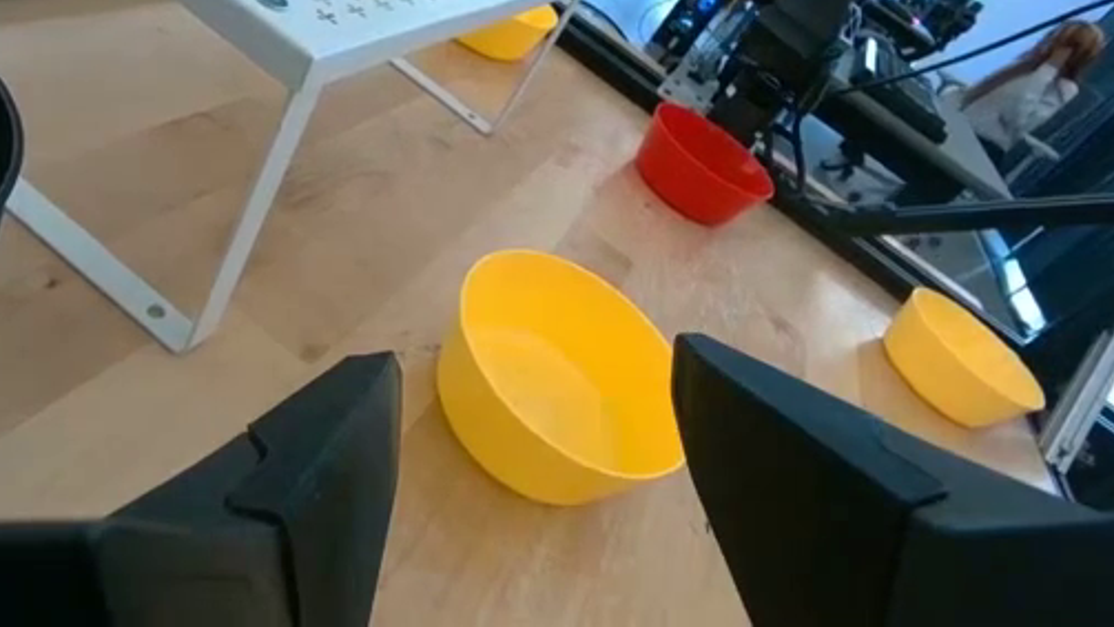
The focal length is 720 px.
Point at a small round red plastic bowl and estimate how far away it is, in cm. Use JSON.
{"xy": [703, 171], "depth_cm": 56.1}
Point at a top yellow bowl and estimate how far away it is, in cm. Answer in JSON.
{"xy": [554, 360], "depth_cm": 36.2}
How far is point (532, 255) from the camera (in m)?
0.345
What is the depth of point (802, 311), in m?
0.571
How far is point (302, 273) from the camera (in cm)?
33.2
